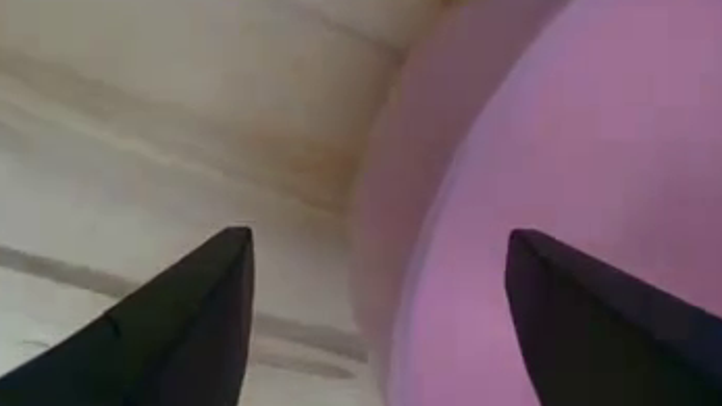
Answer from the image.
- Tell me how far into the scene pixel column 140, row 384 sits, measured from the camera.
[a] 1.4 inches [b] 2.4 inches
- b
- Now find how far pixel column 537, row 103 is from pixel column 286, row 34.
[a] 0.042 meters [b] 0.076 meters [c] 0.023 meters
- b
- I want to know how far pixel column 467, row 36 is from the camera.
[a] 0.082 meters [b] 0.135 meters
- b
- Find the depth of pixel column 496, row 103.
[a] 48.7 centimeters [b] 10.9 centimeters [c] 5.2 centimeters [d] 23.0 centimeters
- b
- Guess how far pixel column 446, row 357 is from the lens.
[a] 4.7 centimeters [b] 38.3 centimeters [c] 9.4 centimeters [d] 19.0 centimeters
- d
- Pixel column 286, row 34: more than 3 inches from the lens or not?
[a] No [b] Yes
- b
